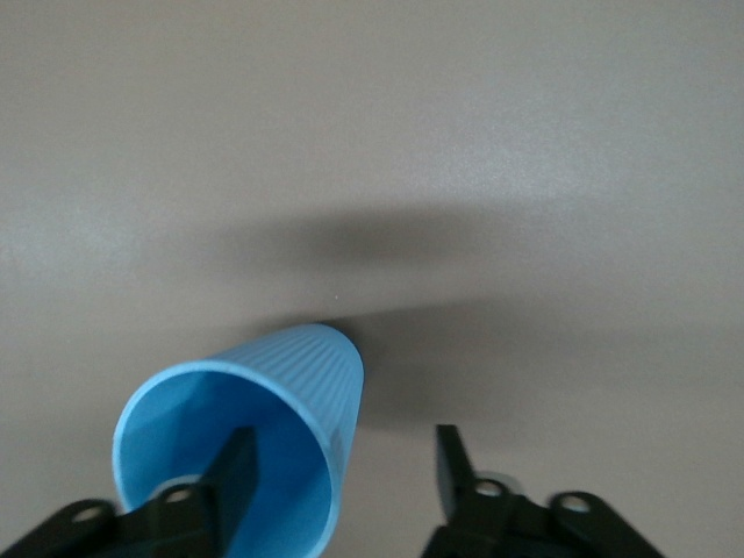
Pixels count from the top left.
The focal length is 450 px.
does the gripper need to shift right to line up with the blue cup at (291, 384)
True or false?
=> false
